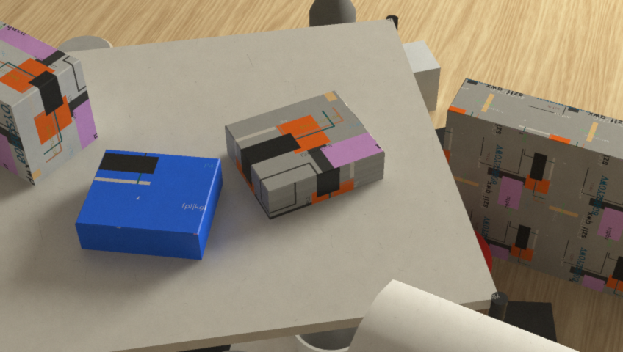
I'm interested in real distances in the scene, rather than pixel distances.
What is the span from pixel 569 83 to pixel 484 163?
358 mm

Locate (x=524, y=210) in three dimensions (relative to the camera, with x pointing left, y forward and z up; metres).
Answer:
(-0.220, 0.977, -0.035)

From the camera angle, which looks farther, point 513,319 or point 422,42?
point 422,42

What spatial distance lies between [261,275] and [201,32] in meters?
0.788

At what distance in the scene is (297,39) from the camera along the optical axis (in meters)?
0.799

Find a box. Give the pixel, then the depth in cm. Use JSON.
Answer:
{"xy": [304, 153], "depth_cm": 65.7}

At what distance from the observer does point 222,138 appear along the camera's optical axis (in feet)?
2.330

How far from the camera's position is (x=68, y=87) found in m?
0.662

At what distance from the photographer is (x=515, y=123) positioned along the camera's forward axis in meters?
0.918

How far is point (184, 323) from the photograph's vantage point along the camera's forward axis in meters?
0.589

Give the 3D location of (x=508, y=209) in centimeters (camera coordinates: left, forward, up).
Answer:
(-20.6, 98.6, -3.5)

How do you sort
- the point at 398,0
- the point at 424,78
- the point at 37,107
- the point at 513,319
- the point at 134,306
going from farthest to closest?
the point at 398,0
the point at 424,78
the point at 513,319
the point at 37,107
the point at 134,306

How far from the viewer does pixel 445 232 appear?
64.1 centimetres

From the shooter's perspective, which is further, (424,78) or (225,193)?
(424,78)

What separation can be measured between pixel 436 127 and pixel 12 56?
0.649m

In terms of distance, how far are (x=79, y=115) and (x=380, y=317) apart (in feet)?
1.217

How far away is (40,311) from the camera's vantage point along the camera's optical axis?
1.957 ft

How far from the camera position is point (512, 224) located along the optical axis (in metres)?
0.998
